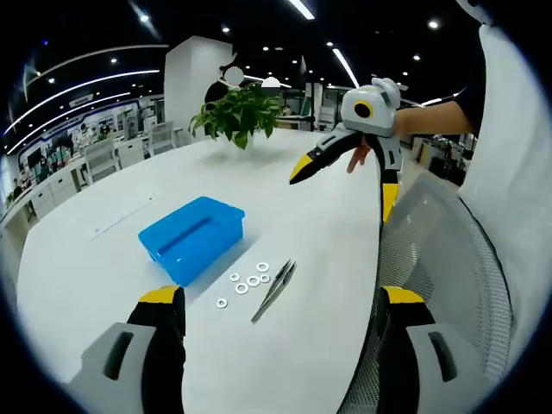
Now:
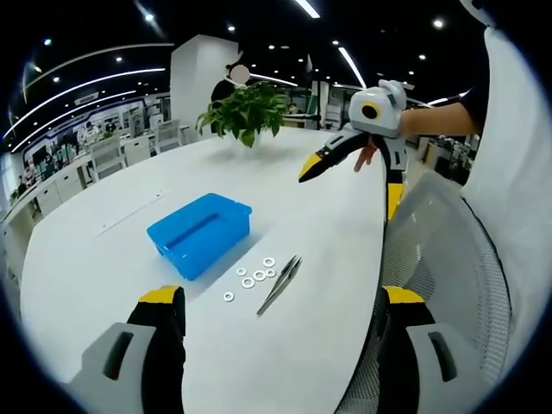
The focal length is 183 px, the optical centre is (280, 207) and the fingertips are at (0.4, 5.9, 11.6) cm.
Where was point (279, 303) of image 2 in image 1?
[274, 309]
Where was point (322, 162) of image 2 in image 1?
[313, 163]
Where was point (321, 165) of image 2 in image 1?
[312, 166]
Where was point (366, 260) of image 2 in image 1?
[361, 263]
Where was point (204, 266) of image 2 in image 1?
[198, 270]
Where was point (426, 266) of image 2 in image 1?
[424, 267]
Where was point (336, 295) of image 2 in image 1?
[332, 299]
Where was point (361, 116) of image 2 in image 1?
[354, 114]
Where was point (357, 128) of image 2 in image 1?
[350, 127]
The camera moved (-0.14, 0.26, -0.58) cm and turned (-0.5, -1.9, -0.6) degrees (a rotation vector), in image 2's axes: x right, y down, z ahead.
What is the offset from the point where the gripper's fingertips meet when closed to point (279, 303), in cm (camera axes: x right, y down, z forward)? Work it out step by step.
Same point in image 1: (274, 309)
Lens distortion: too large to triangulate
Estimated depth ~ 21.9 cm
Right of the camera ~ -0.1 cm
Down from the camera ~ 12.9 cm
Offset = (right, down, depth) - fingertips = (-0.1, 12.9, 21.9) - (0.4, 5.9, 11.6) = (-0.5, 7.0, 10.3) cm
Between the fingers? no
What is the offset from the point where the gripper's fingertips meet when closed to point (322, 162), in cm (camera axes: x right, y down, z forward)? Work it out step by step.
Same point in image 1: (313, 163)
Lens distortion: small
Without the rotation = (313, 163) rotated by (0.5, 1.9, 0.6) degrees = (320, 161)
Disparity in x = 320 - 322 = -2 px, too small to triangulate
Estimated depth ~ 26.4 cm
Right of the camera ~ 6.3 cm
Down from the camera ~ -6.8 cm
Offset = (right, down, depth) - fingertips = (6.3, -6.8, 26.4) - (0.4, 5.9, 11.6) = (5.9, -12.7, 14.8) cm
Between the fingers? no
